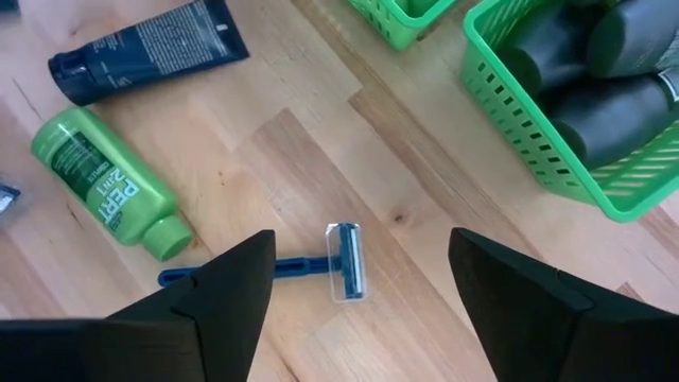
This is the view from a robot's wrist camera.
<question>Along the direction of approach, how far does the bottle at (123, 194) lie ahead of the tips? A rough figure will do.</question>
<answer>That'd be 7 cm.</answer>
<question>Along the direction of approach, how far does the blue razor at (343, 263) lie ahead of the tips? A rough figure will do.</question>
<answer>That'd be 7 cm.</answer>
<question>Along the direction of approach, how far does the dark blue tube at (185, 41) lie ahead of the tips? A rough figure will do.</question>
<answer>That'd be 13 cm.</answer>
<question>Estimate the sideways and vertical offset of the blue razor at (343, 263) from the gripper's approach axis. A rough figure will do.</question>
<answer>The alignment correction needed for the blue razor at (343, 263) in the gripper's frame is 1 cm to the left and 5 cm down.</answer>
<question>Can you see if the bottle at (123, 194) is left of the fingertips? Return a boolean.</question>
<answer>true</answer>
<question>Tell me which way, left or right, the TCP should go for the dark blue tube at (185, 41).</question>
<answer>Left.</answer>
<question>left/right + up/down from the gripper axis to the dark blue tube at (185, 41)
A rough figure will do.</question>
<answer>Move 10 cm to the left and 7 cm up.</answer>
